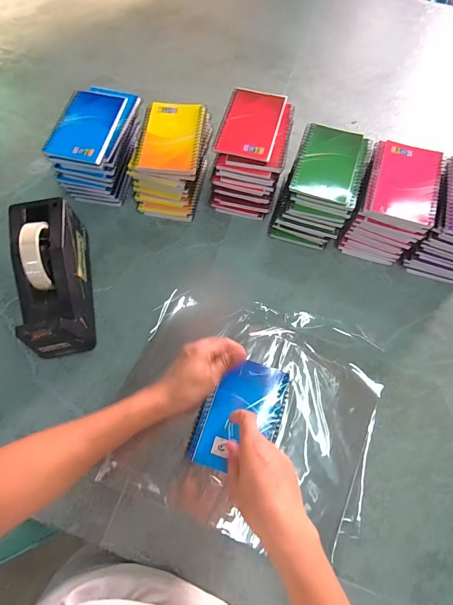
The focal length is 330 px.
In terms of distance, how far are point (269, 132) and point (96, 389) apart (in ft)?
1.464

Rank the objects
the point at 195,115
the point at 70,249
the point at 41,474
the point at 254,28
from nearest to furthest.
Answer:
1. the point at 41,474
2. the point at 70,249
3. the point at 195,115
4. the point at 254,28

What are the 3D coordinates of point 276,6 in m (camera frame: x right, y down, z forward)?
(0.125, -0.743, 0.837)

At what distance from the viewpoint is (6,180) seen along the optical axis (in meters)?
0.606

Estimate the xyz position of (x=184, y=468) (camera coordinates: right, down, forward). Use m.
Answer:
(-0.054, 0.215, 0.430)

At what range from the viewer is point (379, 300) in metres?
0.514

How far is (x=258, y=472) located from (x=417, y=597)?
0.900 ft

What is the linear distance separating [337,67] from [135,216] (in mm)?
556

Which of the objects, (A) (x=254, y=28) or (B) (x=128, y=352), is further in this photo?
(A) (x=254, y=28)

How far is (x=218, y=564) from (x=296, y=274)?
0.401 m

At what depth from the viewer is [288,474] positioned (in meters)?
0.321

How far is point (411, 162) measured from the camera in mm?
472

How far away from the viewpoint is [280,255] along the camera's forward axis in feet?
1.767

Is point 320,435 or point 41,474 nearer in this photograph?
point 41,474

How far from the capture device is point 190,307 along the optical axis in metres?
0.496

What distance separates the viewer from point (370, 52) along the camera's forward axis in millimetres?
740

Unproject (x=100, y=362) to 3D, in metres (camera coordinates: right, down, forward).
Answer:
(-0.180, 0.085, 0.475)

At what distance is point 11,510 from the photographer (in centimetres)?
29.0

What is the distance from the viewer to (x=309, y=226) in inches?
20.00

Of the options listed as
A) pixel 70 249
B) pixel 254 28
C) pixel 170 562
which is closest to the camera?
pixel 170 562

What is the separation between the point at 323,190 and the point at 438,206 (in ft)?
0.506

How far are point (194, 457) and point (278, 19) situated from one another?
0.972 meters
